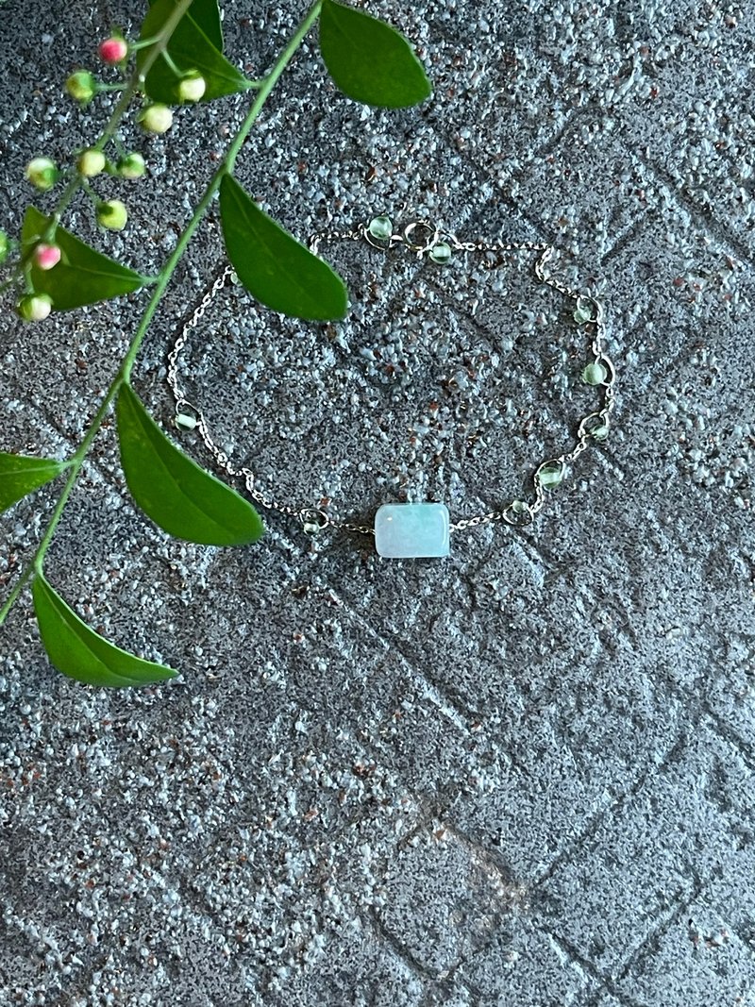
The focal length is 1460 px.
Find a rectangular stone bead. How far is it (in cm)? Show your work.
Pixel: (411, 529)
Opposite edges: (375, 530), (450, 528)
Size in the image = sqrt((450 - 375)**2 + (530 - 528)**2) = 75 px
Actual size ~ 1.3 cm
Depth = focal length * actual size / size in the image = 1460 * 1.3 / 75 = 25.3 cm
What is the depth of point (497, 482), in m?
0.265
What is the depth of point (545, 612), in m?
0.263
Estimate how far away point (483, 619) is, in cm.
26.3
